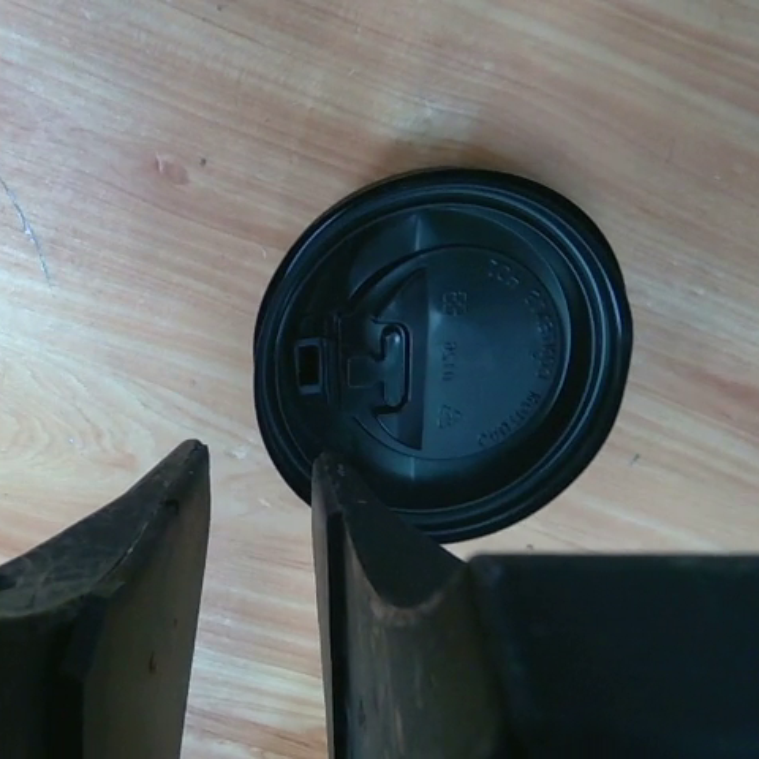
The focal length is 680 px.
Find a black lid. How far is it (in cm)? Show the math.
Pixel: (443, 324)
Edge pixels: (266, 294), (620, 401)
Size in pixels = √((620 − 266)² + (401 − 294)²) = 370 px
True size ≈ 9.2 cm
Distance = focal length × true size / size in pixels = 680 × 9.2 / 370 = 16.9 cm
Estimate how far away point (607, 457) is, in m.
0.206
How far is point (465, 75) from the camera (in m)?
0.162
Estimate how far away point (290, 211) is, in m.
0.177
